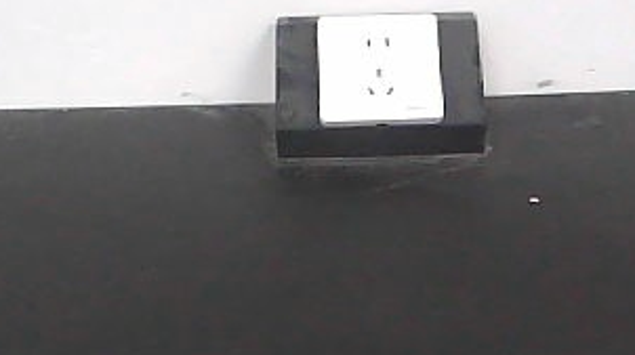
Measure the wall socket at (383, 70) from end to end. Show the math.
Real size: about 8.6 cm
Opposite edges: (318, 70), (440, 70)
Size in pixels = 440 - 318 = 122 px
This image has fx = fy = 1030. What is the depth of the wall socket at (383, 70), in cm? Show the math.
Depth = focal length * real size / size in pixels = 1030 * 8.6 / 122 = 72.6 cm
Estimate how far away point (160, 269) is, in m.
0.627
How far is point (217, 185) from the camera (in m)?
0.705
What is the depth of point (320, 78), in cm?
72.8
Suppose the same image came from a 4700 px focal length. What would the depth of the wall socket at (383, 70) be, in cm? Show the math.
Depth = focal length * real size / size in pixels = 4700 * 8.6 / 122 = 331.3 cm
